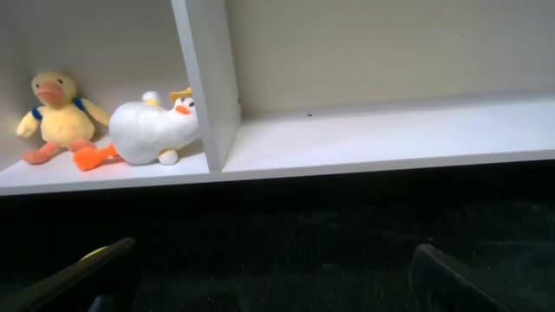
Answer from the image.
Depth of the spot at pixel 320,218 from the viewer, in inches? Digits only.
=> 14.3
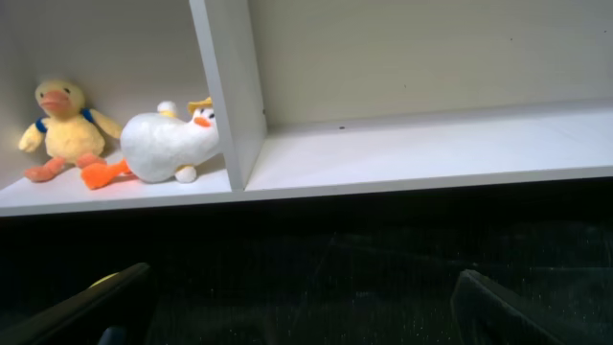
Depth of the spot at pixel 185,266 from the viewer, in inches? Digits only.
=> 14.2
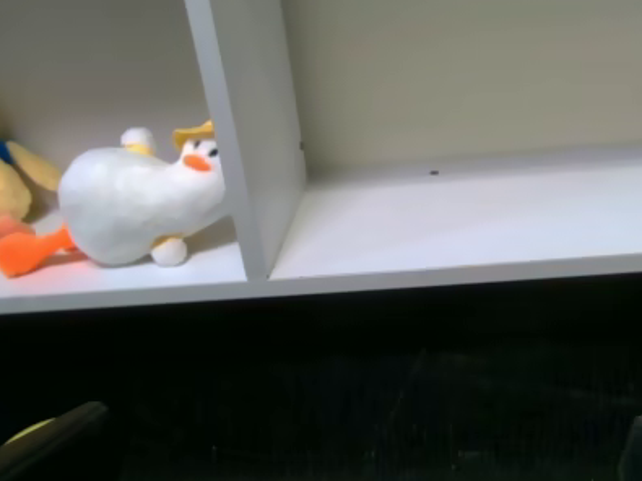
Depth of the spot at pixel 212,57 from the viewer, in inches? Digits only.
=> 10.6
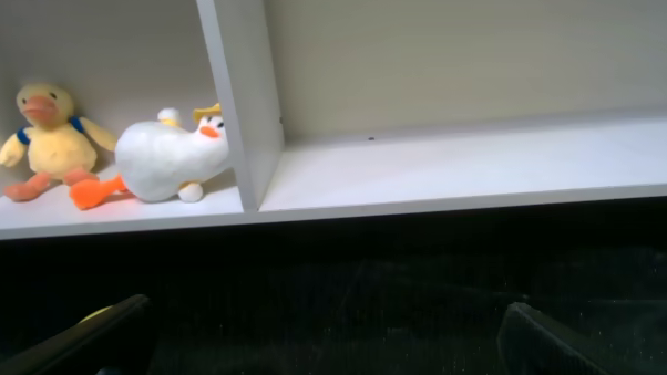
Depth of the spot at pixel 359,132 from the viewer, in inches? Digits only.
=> 18.9
